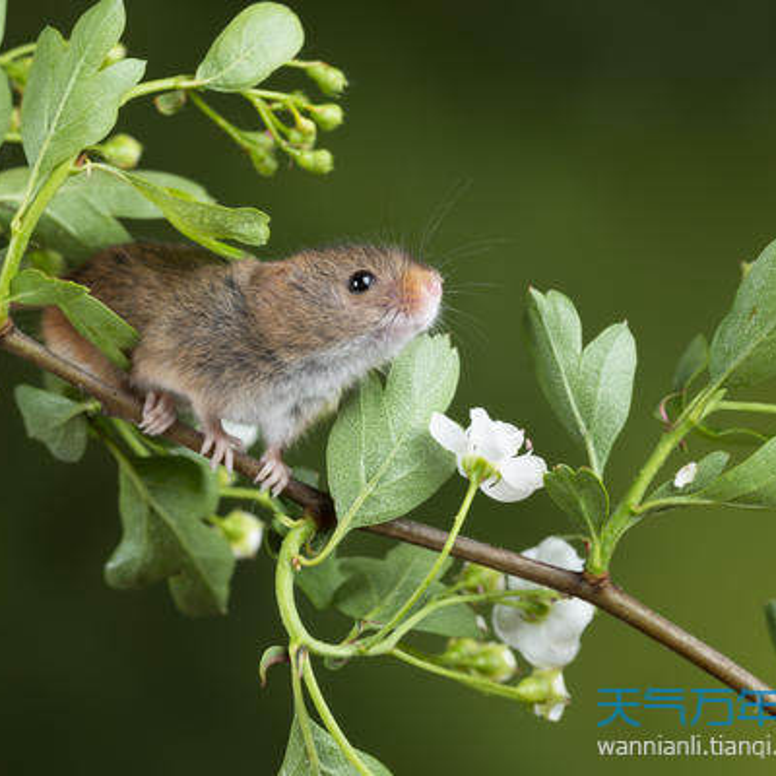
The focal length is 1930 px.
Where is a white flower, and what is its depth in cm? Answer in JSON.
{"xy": [557, 617], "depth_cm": 24.3}
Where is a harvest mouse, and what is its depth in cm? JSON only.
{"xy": [253, 332], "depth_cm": 25.6}
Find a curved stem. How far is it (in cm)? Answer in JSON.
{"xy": [22, 241], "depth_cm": 22.4}
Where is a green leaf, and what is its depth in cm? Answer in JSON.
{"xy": [84, 208], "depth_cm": 26.4}
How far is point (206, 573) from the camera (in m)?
0.268
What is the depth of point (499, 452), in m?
0.224
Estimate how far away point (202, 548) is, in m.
0.268
